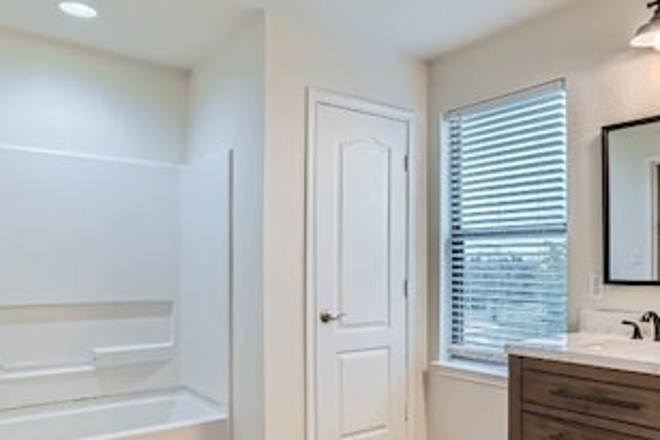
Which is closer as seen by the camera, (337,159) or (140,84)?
(337,159)

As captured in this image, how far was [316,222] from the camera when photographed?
3255 millimetres

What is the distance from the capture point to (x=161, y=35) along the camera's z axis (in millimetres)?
3635

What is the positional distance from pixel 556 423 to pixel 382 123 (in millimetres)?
2043

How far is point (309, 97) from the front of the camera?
3.28 metres

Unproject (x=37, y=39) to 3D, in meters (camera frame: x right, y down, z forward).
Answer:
(-1.64, -1.02, 3.83)

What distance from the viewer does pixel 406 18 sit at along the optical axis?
3151 mm

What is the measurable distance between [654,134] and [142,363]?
10.9ft

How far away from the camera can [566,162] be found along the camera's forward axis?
112 inches

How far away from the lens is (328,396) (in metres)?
3.22

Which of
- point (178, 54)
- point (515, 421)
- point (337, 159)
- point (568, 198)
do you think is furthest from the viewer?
point (178, 54)

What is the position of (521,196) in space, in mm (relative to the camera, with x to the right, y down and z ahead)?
(1075, -128, 3132)

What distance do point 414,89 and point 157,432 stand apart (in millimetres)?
2468

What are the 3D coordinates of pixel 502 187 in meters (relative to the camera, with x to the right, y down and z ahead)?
(1.00, -0.18, 3.26)

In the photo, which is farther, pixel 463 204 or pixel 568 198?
pixel 463 204

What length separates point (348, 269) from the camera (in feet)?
11.0

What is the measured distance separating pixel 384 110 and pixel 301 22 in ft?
2.21

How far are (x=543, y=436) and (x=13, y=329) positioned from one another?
3053 millimetres

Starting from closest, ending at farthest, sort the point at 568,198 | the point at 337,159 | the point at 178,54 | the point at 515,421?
1. the point at 515,421
2. the point at 568,198
3. the point at 337,159
4. the point at 178,54

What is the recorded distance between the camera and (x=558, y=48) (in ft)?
9.56

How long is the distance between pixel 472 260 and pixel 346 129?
1.07 meters

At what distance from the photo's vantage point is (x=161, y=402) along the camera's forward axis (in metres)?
3.95
